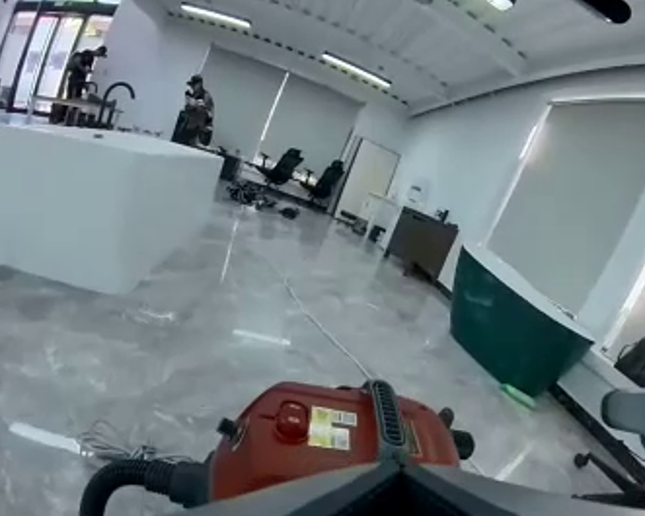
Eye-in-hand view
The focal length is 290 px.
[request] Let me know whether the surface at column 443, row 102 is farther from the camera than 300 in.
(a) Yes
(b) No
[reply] b
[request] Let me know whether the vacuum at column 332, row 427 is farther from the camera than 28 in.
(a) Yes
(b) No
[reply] b
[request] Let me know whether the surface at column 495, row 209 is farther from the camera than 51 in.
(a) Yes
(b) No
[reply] a
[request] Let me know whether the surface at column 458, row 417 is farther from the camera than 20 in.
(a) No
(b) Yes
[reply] b
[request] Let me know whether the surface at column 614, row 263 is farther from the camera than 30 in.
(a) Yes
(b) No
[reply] a
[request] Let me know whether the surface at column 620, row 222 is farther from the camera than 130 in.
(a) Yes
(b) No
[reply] b
